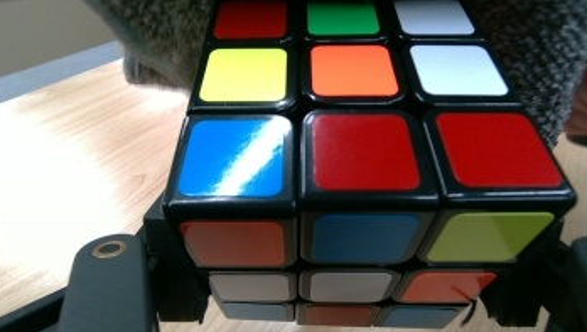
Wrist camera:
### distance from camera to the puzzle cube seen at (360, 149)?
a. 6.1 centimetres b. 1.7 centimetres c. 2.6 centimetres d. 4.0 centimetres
a.

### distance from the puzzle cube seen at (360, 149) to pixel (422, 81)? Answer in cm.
2.0 centimetres

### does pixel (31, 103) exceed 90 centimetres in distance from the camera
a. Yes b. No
b.

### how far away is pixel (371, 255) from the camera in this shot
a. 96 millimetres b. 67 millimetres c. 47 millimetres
b.

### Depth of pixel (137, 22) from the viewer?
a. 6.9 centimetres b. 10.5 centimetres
b.

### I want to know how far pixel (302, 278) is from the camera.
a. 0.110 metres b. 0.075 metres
b.

